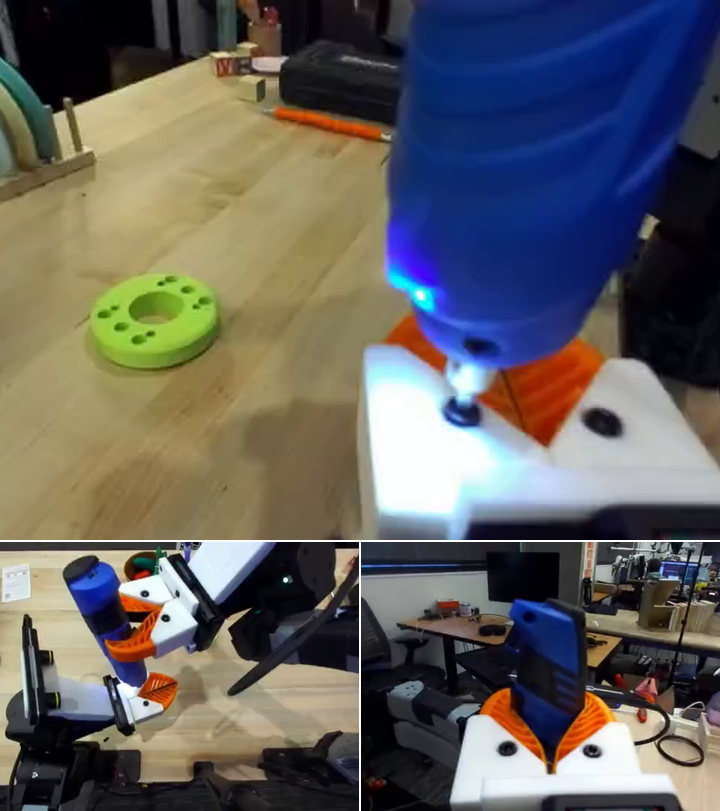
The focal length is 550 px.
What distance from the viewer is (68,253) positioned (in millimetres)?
460

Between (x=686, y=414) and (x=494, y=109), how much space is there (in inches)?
15.02

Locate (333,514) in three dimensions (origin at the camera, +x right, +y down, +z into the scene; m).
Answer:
(-0.015, 0.134, 0.299)

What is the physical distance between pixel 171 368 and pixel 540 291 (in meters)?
0.31

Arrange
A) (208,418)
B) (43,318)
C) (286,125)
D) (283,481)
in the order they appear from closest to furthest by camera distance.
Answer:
(283,481) < (208,418) < (43,318) < (286,125)

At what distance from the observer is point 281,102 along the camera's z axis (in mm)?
818

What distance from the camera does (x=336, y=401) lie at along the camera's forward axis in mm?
364

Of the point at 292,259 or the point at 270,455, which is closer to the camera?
the point at 270,455

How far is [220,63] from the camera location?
2.910 ft

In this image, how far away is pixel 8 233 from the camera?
47.5 centimetres

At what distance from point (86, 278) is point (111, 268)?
0.02 m

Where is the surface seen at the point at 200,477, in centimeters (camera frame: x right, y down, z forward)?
(-9.1, 11.8, 30.6)

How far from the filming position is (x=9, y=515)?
0.904 feet

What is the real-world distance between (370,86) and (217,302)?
1.488ft

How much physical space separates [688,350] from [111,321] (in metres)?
0.42

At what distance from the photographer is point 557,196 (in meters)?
0.10

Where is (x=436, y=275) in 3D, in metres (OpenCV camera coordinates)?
(0.016, 0.001, 0.112)

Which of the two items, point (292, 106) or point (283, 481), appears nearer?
point (283, 481)

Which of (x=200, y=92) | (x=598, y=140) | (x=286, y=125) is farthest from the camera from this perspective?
(x=200, y=92)

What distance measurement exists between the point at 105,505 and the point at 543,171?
0.29 meters

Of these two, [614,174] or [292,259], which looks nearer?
[614,174]

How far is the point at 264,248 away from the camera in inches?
19.68

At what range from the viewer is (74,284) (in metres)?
0.43
